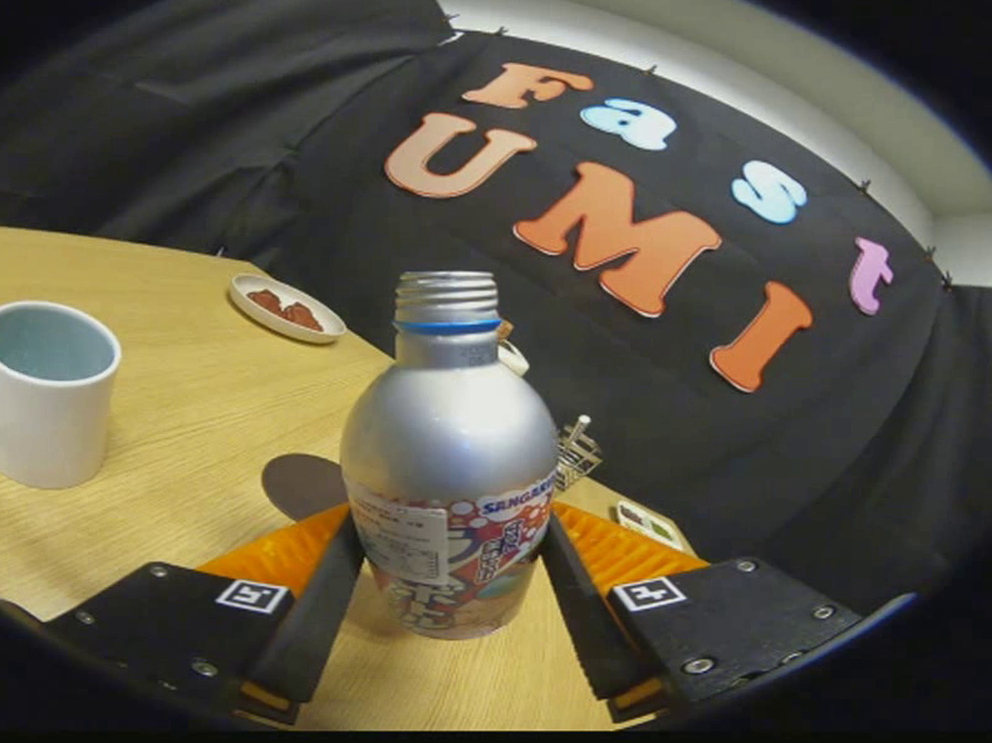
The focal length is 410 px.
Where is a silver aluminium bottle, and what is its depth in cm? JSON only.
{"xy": [448, 449], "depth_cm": 9.5}
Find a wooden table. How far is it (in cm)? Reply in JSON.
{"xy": [190, 397], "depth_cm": 30.7}
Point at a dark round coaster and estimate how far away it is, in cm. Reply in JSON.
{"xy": [303, 485], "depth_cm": 30.5}
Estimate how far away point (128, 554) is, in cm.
14.5
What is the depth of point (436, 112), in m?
0.799
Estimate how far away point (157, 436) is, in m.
0.240
